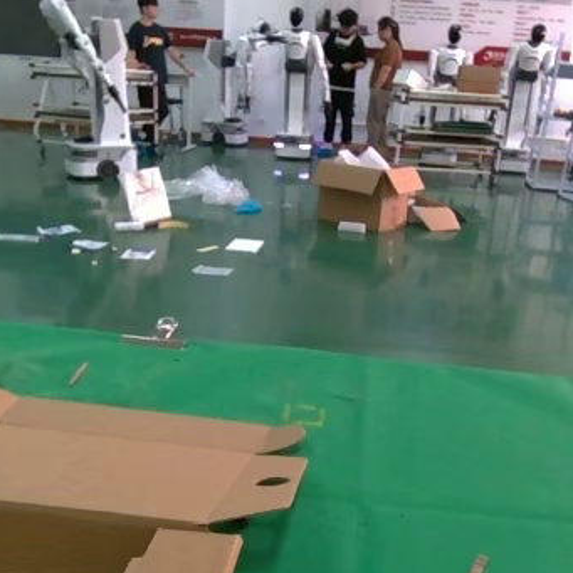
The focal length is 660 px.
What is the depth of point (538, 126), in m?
5.502
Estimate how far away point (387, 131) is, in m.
5.580
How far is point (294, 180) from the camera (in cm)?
528.8
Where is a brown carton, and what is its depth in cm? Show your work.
Position in the image: (357, 194)
Opposite edges: (320, 193), (407, 200)
Size in pixels = sqrt((407 - 320)**2 + (200 - 193)**2) = 87 px
Physical size ~ 56.8 cm
Depth = focal length * physical size / size in pixels = 660 * 56.8 / 87 = 430.9 cm
